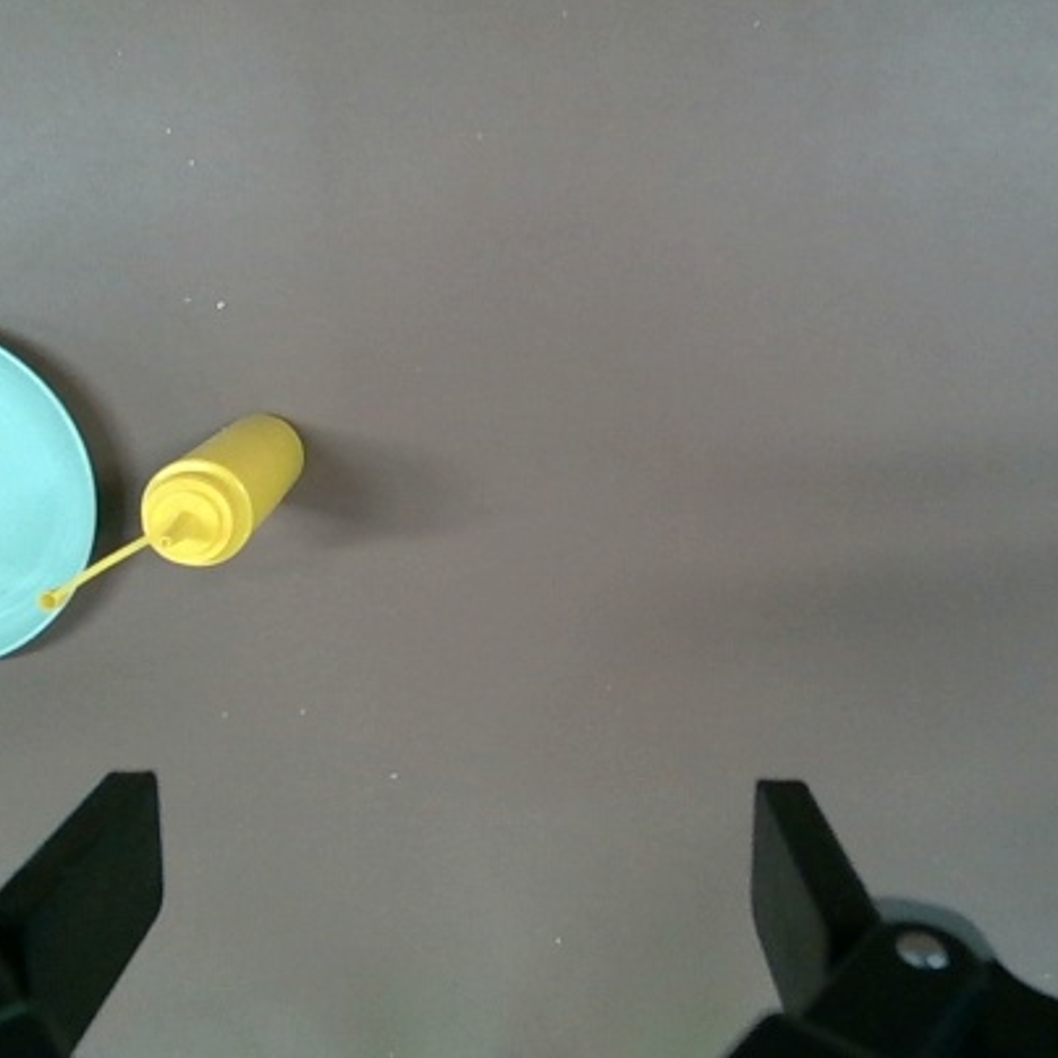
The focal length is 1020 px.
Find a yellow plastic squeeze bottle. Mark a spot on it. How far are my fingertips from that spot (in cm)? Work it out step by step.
Where the fingertips would meet: pixel (466, 802), depth: about 16.4 cm
Yellow plastic squeeze bottle: pixel (208, 496), depth: about 42.1 cm
Ahead = object depth - fingertip depth = 42.1 - 16.4 = 25.7 cm
Right of the fingertips: about -12.4 cm
Down from the fingertips: about -3.4 cm
Straight-line distance = sqrt(ahead^2 + right^2 + down^2) = sqrt(25.7^2 + (-12.4)^2 + (-3.4)^2) = 28.7 cm
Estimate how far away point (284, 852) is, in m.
0.615
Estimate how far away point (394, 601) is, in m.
0.588
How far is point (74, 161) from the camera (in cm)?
54.1
